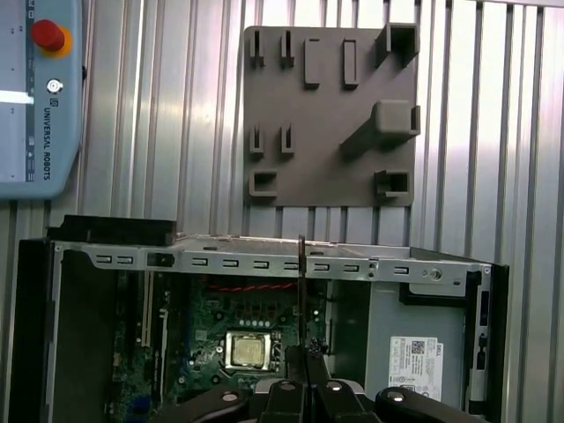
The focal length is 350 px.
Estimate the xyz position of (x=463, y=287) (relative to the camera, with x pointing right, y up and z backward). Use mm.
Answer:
(137, -55, -261)

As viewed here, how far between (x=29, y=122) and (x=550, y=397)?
27.67 inches

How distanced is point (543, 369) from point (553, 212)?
0.199 m

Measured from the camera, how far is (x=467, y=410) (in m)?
0.266

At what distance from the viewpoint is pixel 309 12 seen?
0.428 meters

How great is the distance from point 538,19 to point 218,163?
0.447 meters

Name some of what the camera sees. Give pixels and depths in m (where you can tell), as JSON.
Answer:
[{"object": "teach pendant", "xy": [39, 98], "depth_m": 0.379}, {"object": "ram", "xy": [300, 282]}]

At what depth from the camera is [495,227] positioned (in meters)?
0.434

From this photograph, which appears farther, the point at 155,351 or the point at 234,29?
the point at 234,29

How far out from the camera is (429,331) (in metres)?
0.272

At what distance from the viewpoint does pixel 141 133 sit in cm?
41.6

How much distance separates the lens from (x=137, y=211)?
415mm

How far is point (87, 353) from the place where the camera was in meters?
0.320

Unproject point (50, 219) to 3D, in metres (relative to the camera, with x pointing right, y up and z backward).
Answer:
(-0.275, -0.005, -0.410)

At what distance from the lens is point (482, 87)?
17.19 inches

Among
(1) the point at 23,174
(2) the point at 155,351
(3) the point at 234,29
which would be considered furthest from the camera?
(3) the point at 234,29

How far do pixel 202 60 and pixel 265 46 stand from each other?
7.9 centimetres

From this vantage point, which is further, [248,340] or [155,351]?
[248,340]
